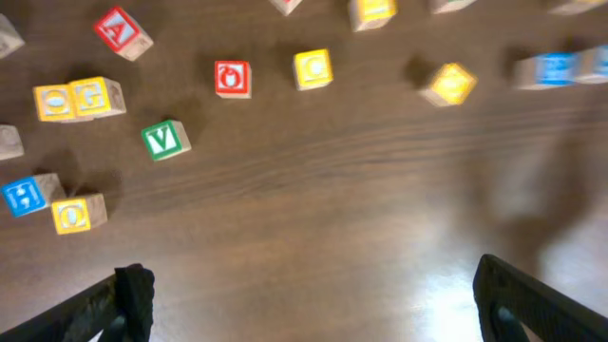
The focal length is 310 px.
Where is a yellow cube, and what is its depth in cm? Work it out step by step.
Position in the image: (311, 62)
Edge pixels: (309, 51), (316, 87)
Span in the image = √((316 − 309)² + (87 − 51)²) = 37 px
True span ≈ 3.5 cm
Distance = focal length × true span ÷ span in the image = 310 × 3.5 ÷ 37 = 29.3 cm
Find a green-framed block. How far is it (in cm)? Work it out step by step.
Position in the image: (165, 138)
Edge pixels: (160, 124), (172, 155)
Span in the image = √((172 − 160)² + (155 − 124)²) = 33 px
True span ≈ 3.4 cm
Distance = focal length × true span ÷ span in the image = 310 × 3.4 ÷ 33 = 31.9 cm
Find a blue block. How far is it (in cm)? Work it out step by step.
Position in the image: (22, 193)
Edge pixels: (16, 182), (32, 212)
Span in the image = √((32 − 16)² + (212 − 182)²) = 34 px
True span ≈ 3.2 cm
Distance = focal length × true span ÷ span in the image = 310 × 3.2 ÷ 34 = 29.2 cm
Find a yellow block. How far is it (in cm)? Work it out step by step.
Position in the image: (70, 210)
Edge pixels: (54, 218), (89, 213)
Span in the image = √((89 − 54)² + (218 − 213)²) = 35 px
True span ≈ 3.2 cm
Distance = focal length × true span ÷ span in the image = 310 × 3.2 ÷ 35 = 28.3 cm
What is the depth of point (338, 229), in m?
0.35
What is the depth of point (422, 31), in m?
0.36
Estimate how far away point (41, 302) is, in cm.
32.4
